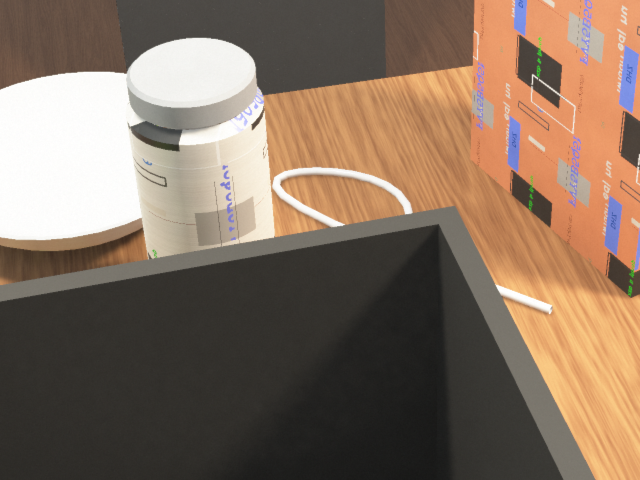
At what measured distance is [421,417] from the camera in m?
0.571

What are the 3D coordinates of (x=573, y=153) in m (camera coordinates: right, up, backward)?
(0.133, 0.045, -0.733)

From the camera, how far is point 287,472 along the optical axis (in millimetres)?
573

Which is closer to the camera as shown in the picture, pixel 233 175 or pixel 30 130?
pixel 233 175

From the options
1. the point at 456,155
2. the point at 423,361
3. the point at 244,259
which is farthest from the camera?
the point at 456,155

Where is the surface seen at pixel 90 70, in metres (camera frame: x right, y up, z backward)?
(-0.360, 0.266, -2.192)

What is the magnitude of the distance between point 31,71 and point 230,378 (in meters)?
1.745

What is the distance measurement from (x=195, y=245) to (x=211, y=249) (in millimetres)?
157

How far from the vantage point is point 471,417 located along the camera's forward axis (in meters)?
0.513

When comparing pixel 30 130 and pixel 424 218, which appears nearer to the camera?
pixel 424 218

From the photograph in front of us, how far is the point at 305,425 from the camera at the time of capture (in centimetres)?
55.9

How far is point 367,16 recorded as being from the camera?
6.406 feet

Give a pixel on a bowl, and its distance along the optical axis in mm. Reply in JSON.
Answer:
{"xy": [66, 163], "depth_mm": 845}

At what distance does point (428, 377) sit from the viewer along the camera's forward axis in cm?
55.8

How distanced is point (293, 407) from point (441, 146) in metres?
0.333

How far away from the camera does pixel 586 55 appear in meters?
0.692

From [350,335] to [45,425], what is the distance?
0.120 metres

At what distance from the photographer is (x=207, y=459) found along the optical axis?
558mm
